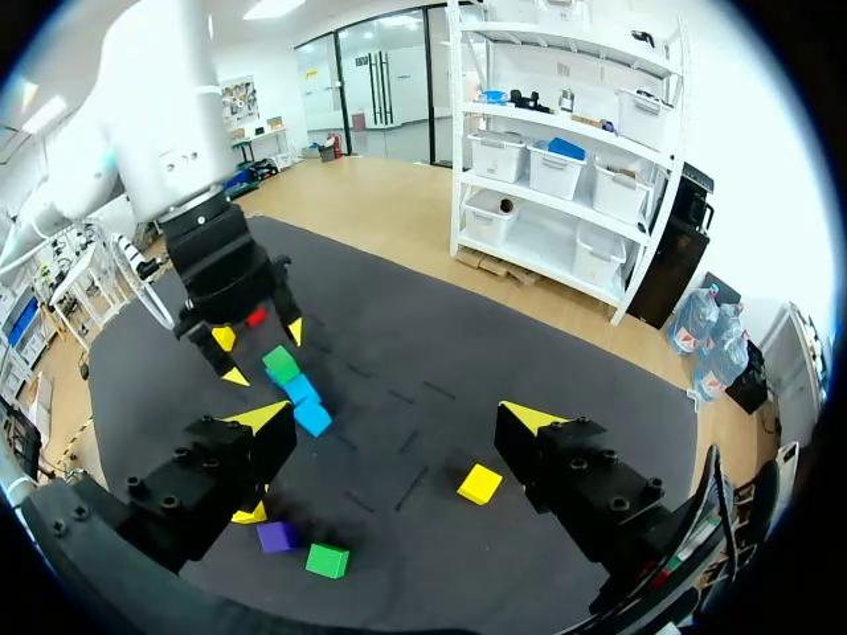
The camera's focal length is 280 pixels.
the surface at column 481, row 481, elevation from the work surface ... 31 mm
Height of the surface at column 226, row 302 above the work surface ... 199 mm
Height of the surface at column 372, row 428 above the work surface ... 0 mm
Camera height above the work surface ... 301 mm
